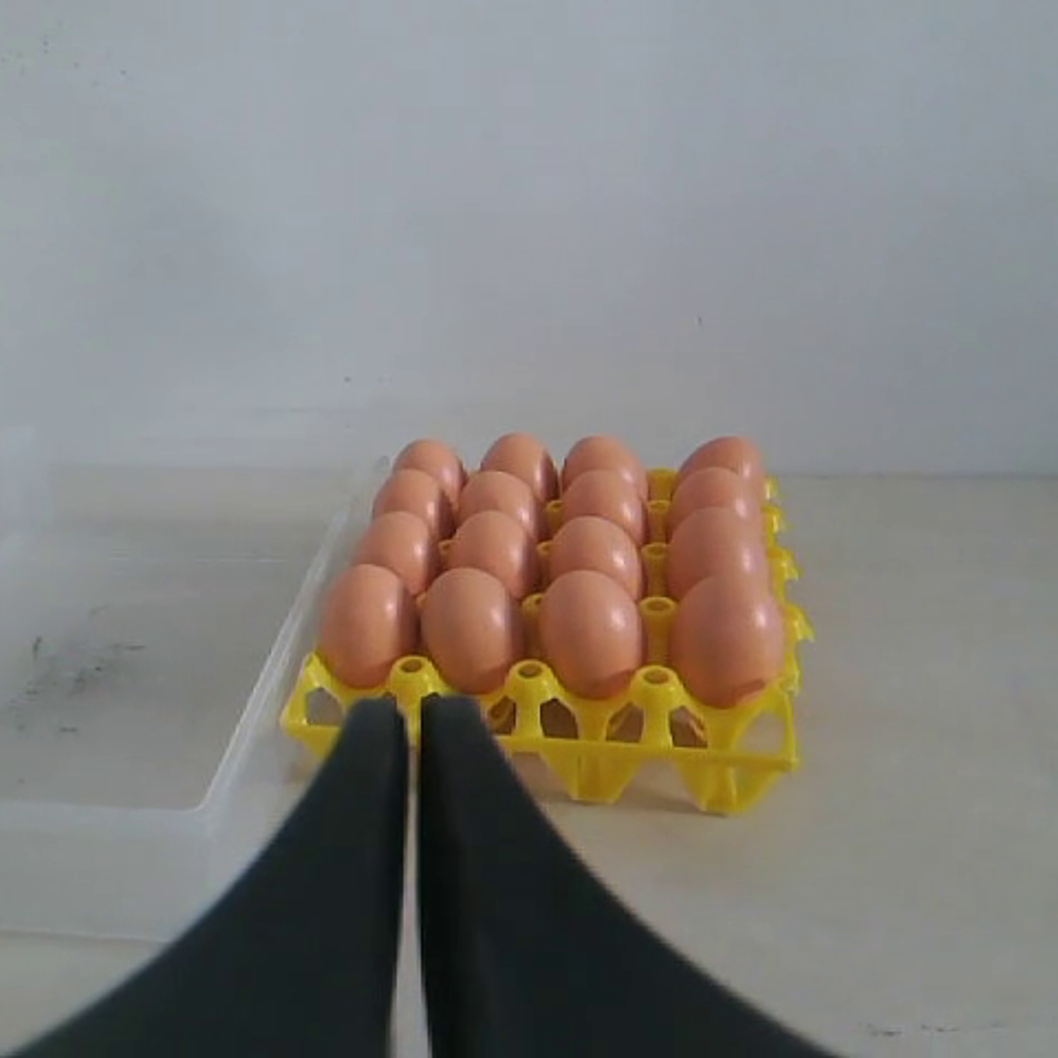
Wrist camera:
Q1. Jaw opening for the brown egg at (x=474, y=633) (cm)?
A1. 3.9 centimeters

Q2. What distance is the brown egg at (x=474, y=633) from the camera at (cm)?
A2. 42.4 centimeters

